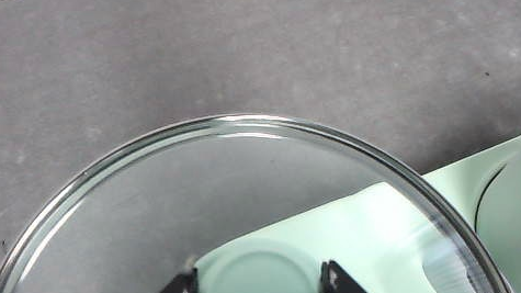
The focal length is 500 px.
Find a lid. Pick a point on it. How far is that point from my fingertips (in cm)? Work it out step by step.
Where the fingertips would meet: pixel (264, 280), depth ≈ 12.3 cm
Lid: pixel (385, 221), depth ≈ 16.5 cm
Ahead = object depth - fingertip depth = 16.5 - 12.3 = 4.2 cm
Right of the fingertips ≈ 4.0 cm
Down from the fingertips ≈ -1.0 cm
Total distance = sqrt(ahead^2 + right^2 + down^2) = sqrt(4.2^2 + 4.0^2 + (-1.0)^2) = 5.9 cm
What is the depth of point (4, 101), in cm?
46.6
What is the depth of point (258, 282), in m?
0.105
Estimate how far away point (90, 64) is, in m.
0.485
